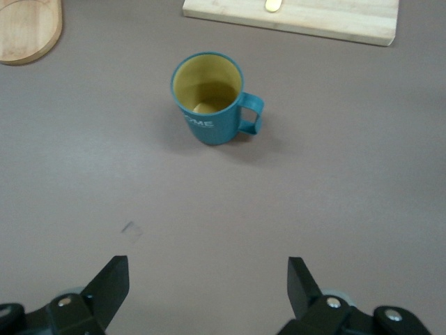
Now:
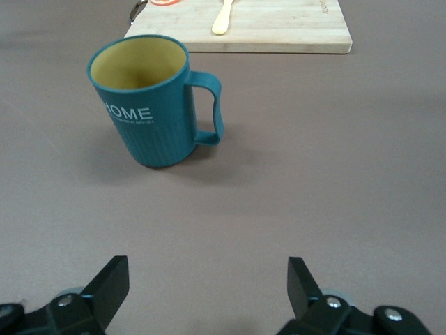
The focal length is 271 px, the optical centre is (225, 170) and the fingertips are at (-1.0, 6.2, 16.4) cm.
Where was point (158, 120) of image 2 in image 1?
[217, 126]
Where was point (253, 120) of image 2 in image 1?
[286, 111]
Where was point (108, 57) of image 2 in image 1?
[185, 72]
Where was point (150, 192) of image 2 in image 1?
[203, 163]
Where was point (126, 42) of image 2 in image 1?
[198, 57]
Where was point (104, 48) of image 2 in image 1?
[182, 62]
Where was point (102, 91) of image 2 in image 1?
[182, 109]
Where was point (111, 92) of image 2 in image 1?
[188, 112]
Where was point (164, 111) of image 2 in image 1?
[221, 122]
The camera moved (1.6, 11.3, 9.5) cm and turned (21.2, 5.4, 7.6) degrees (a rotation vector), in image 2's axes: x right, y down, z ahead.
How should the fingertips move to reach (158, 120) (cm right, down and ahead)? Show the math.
Same point in image 1: (217, 126)
Lens distortion: small
Corrected for the turn = (217, 126) rotated by (-21.2, -5.4, -7.6) degrees = (192, 231)
Shift in y = 231 - 120 = 111 px
Pixels from centre = 231 - 170 = 61 px
Depth = (focal length · move down - pixels from centre · move ahead) / shift = (271 · 11.3 - 61 · 9.5) / 111 = (3062.3 - 579.5) / 111 = 2482.8 / 111 = 22.4 cm
Right of the camera = (x - centre x) · depth / focal length = (158 - 225) · 22.4 / 271 = -5.5 cm
Down from the camera = (y - centre y) · depth / focal length = (120 - 170) · 22.4 / 271 = -4.1 cm
Offset = (right, down, depth) - fingertips = (-5.5, -4.1, 22.4) - (-1.0, 6.2, 16.4) = (-4.5, -10.3, 6.0) cm
Between the fingers? no
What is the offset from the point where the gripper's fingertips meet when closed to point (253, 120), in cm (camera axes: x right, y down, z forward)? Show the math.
Same point in image 1: (286, 111)
Lens distortion: small
Corrected for the turn = (286, 111) rotated by (-21.2, -5.4, -7.6) degrees = (257, 207)
Shift in y = 207 - 120 = 87 px
Pixels from centre = 207 - 170 = 37 px
Depth = (focal length · move down - pixels from centre · move ahead) / shift = (271 · 11.3 - 37 · 9.5) / 87 = (3062.3 - 351.5) / 87 = 2710.8 / 87 = 31.2 cm
Right of the camera = (x - centre x) · depth / focal length = (253 - 225) · 31.2 / 271 = 3.2 cm
Down from the camera = (y - centre y) · depth / focal length = (120 - 170) · 31.2 / 271 = -5.8 cm
Offset = (right, down, depth) - fingertips = (3.2, -5.8, 31.2) - (-1.0, 6.2, 16.4) = (4.2, -12.0, 14.8) cm
Between the fingers? no
